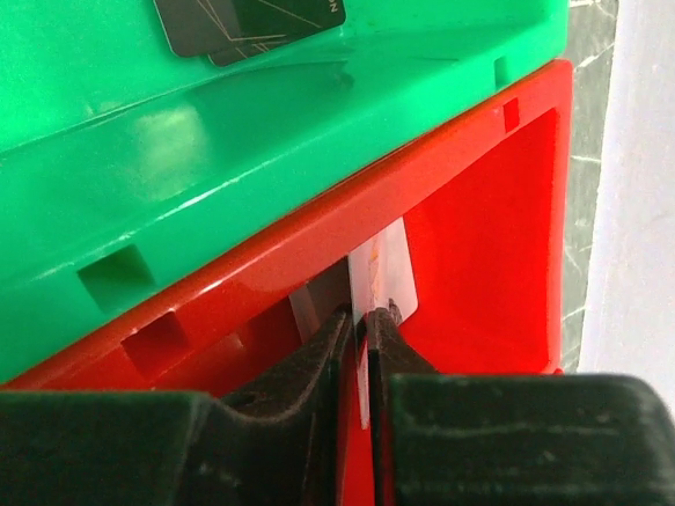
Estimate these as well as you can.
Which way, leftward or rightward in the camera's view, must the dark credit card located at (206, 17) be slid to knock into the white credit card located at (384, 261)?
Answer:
rightward
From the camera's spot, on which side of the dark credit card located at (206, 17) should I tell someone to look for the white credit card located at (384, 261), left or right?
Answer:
right
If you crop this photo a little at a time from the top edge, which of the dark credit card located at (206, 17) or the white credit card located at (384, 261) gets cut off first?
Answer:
the dark credit card
